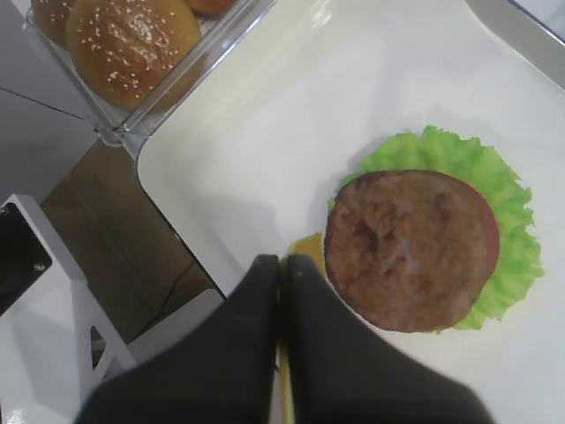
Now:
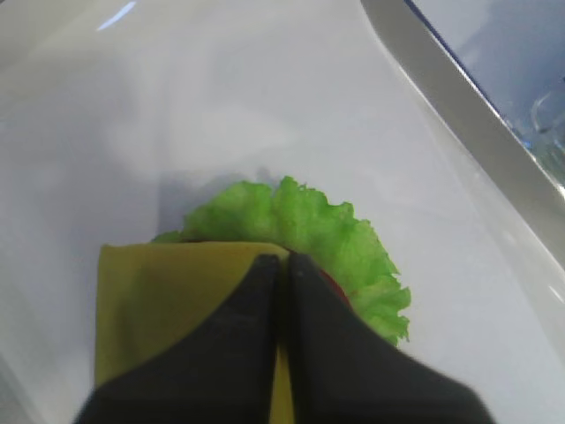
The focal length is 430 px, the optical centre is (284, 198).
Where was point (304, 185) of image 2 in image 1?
[441, 130]
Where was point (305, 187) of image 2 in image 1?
[441, 131]
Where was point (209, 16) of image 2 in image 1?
[355, 34]
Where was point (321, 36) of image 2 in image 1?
[438, 30]
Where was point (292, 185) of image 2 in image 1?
[432, 130]
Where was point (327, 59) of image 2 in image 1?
[444, 45]
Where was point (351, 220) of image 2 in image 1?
[479, 148]
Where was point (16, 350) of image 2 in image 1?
hidden
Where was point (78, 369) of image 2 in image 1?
hidden
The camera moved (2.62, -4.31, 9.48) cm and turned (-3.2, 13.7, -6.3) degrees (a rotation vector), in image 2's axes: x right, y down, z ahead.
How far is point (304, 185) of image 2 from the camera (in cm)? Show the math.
Match in image 1: (441, 130)
Lens distortion: small
Corrected for the turn = (441, 130) rotated by (3.2, -13.7, 6.3) degrees = (340, 121)
Shift in y = 121 - 185 = -64 px
Pixels from centre = 121 - 198 = -77 px
Depth = (focal length · move down - pixels from centre · move ahead) / shift = (430 · (-4.31) - (-77) · 9.48) / (-64) = (-1853.3 - (-729.96)) / (-64) = -1123.34 / (-64) = 17.6 cm
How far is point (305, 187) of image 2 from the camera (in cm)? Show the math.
Match in image 1: (441, 131)
Lens distortion: small
Corrected for the turn = (441, 131) rotated by (3.2, -13.7, 6.3) degrees = (340, 122)
Shift in y = 122 - 187 = -65 px
Pixels from centre = 122 - 198 = -76 px
Depth = (focal length · move down - pixels from centre · move ahead) / shift = (430 · (-4.31) - (-76) · 9.48) / (-65) = (-1853.3 - (-720.48)) / (-65) = -1132.82 / (-65) = 17.4 cm
